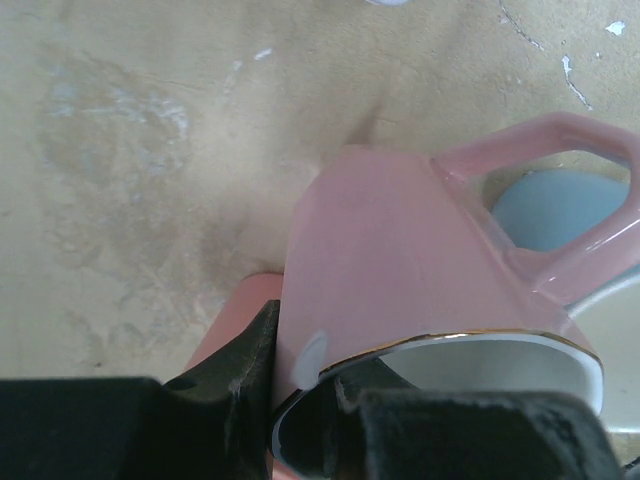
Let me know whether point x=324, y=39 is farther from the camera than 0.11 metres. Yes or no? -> Yes
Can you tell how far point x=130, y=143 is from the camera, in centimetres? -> 21.3 centimetres
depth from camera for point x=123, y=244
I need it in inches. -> 9.8 inches
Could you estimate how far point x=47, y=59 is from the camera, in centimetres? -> 19.2 centimetres
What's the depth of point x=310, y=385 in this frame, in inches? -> 3.2 inches
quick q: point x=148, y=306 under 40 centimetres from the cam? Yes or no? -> Yes
